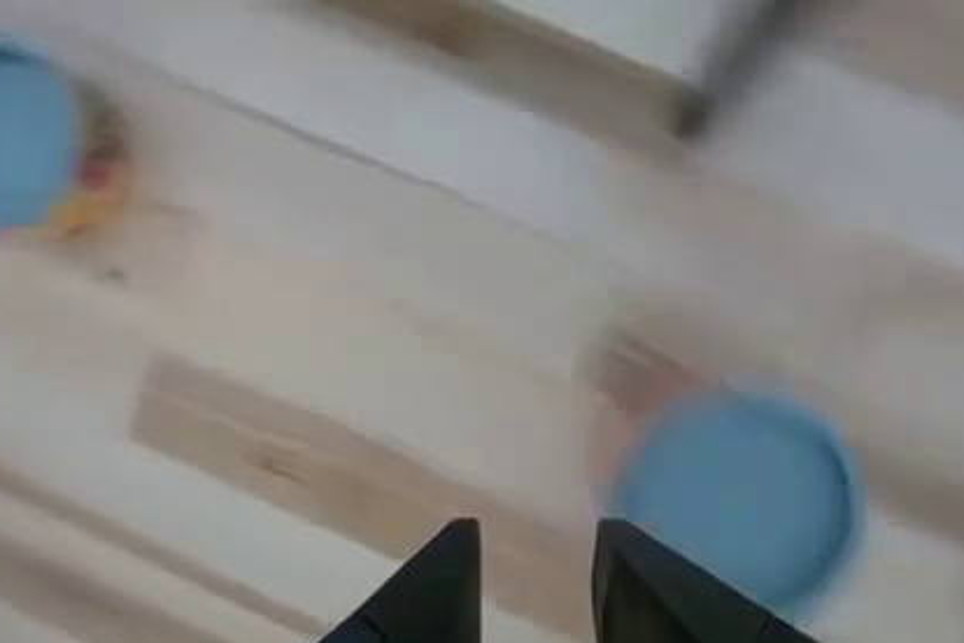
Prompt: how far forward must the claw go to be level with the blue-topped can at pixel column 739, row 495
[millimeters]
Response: 89

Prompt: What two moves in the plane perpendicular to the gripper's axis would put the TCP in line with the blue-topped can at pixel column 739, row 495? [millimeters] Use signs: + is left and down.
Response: -62, 35

